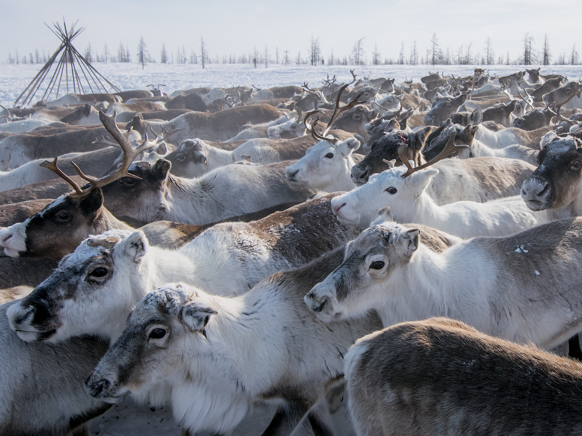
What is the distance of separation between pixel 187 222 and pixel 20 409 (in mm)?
3087

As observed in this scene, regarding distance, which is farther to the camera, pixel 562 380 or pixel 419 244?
pixel 419 244

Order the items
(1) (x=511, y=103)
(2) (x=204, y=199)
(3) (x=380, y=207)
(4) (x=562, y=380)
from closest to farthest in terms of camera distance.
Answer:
(4) (x=562, y=380), (3) (x=380, y=207), (2) (x=204, y=199), (1) (x=511, y=103)

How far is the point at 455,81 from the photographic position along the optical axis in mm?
22559

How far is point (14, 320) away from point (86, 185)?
89.3 inches

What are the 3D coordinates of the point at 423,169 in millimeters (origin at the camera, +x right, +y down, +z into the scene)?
(1189, -436, 4494)

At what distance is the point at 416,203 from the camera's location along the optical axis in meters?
4.34

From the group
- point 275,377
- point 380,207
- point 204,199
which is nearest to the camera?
point 275,377

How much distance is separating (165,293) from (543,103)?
44.0 feet

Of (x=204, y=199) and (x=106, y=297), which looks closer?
(x=106, y=297)

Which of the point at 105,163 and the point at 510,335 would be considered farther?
the point at 105,163

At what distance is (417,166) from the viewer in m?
4.85

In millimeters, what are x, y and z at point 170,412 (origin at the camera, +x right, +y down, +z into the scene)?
(-885, 1437, 3655)

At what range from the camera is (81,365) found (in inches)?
117

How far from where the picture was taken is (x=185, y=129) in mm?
11872

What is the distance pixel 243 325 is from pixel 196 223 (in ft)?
9.53

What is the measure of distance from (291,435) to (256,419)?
60 cm

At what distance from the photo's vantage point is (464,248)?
3.48 m

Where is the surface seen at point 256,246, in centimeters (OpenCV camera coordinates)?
(-28, 22, 394)

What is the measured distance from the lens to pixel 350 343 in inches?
122

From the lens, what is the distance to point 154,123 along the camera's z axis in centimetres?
1235

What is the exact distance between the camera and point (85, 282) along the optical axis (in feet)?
9.49

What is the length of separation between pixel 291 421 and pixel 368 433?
758 mm
